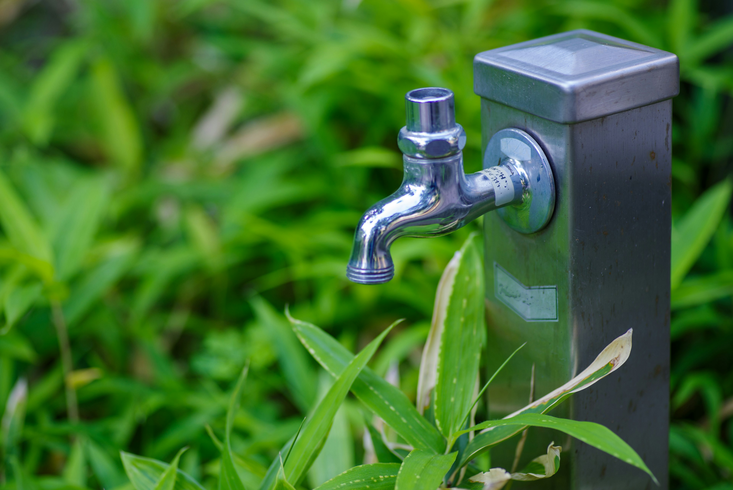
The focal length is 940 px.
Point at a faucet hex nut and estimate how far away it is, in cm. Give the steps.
Location: (432, 142)
Endpoints: (397, 145), (465, 141)
Size in the image = √((465 - 397)² + (145 - 141)²) = 68 px
Actual size ≈ 3.2 cm
Distance = focal length · actual size / size in the image = 940 · 3.2 / 68 = 44.2 cm
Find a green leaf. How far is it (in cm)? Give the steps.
Location: (457, 338)
Endpoints: (446, 436), (473, 233)
Size in the image = √((473 - 446)² + (436 - 233)²) = 205 px
Actual size ≈ 11.4 cm
Distance = focal length · actual size / size in the image = 940 · 11.4 / 205 = 52.3 cm
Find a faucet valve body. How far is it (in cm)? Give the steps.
Location: (450, 186)
Endpoints: (355, 233), (536, 143)
Size in the image = √((536 - 355)² + (233 - 143)²) = 202 px
Actual size ≈ 9.8 cm
Distance = focal length · actual size / size in the image = 940 · 9.8 / 202 = 45.6 cm
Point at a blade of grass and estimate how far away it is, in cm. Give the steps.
Location: (578, 433)
Endpoints: (461, 431), (656, 478)
Size in the image = √((656 - 461)² + (478 - 431)²) = 201 px
Actual size ≈ 9.3 cm
Distance = focal length · actual size / size in the image = 940 · 9.3 / 201 = 43.5 cm
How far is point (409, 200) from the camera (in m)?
0.455
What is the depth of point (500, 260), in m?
0.515
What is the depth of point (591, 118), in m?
0.436
